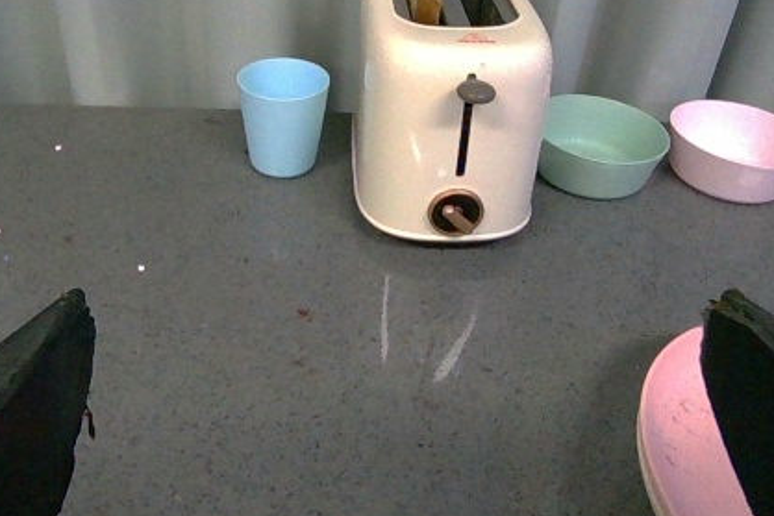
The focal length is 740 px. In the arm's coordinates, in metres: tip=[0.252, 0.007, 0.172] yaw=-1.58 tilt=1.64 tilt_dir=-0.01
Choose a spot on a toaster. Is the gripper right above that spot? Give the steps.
Toaster: at (454, 91)
Going straight down, the gripper lands: below the image
Offset right in the image ≈ 0.076 m
Offset up in the image ≈ 0.368 m
Image right, in the arm's axes = (cos(yaw), sin(yaw)) = (cos(-1.58), sin(-1.58)) = (-0.009, -1.000)
Image up, in the arm's axes = (-sin(yaw), cos(yaw)) = (1.000, -0.009)
Move = offset right × image right + offset up × image up = 0.076 × (-0.009, -1.000) + 0.368 × (1.000, -0.009) = (0.367, -0.079) m
Target = tip + move = (0.252, 0.007) + (0.367, -0.079) = (0.619, -0.072) m
Distance to move = √(0.367² + (-0.079)²) = 0.375 m
Lined up (within 0.02 m)? 0.375 ≥ 0.02, so no
